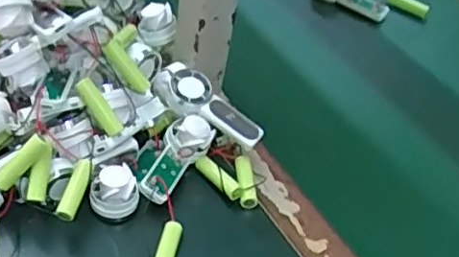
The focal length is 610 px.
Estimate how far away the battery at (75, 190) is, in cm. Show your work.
Edge pixels: (88, 158), (62, 220)
Actual size ≈ 5.2 cm
Apparent size = √((88 − 62)² + (220 − 158)²) = 67 px
Distance = focal length × actual size / apparent size = 610 × 5.2 / 67 = 47.3 cm
